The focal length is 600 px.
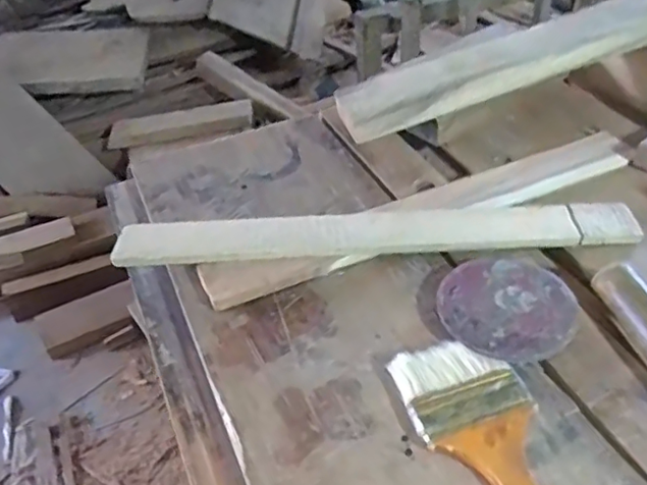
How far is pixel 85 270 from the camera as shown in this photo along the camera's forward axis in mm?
1750

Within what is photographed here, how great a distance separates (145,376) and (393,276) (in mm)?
1167

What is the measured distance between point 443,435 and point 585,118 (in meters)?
0.448

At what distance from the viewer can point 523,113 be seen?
631 millimetres

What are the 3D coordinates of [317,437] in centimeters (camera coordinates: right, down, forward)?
(-0.4, 12.0, 37.2)

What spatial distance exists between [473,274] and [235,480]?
0.713 feet

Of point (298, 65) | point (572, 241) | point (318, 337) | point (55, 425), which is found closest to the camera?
point (318, 337)

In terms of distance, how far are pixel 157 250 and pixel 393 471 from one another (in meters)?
0.243

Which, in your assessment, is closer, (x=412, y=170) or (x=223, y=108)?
(x=412, y=170)

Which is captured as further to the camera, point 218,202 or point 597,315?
point 218,202

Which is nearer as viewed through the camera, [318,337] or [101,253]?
[318,337]

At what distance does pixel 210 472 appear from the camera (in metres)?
0.379

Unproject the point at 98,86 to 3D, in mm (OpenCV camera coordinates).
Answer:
(-743, -516, 2018)

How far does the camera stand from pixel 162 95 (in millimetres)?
2175

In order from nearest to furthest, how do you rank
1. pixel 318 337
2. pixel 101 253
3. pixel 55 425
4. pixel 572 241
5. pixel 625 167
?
pixel 318 337 → pixel 572 241 → pixel 625 167 → pixel 55 425 → pixel 101 253

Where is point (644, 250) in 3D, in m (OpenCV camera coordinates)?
(0.253, 0.006, 0.471)

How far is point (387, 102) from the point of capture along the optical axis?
0.568 meters

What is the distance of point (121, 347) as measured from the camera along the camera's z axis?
5.229 feet

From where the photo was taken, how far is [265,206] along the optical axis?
55.0cm

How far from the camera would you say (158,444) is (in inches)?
53.47

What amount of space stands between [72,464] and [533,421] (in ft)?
4.065

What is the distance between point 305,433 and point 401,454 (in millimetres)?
60

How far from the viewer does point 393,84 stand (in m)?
0.590
